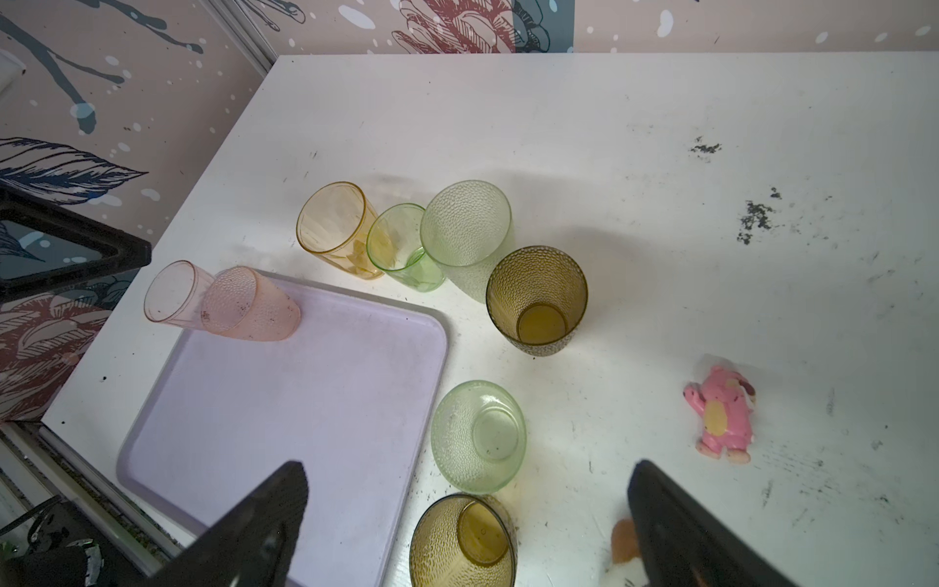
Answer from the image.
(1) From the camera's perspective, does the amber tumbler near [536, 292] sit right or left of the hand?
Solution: right
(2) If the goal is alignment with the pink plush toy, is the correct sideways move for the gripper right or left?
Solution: right
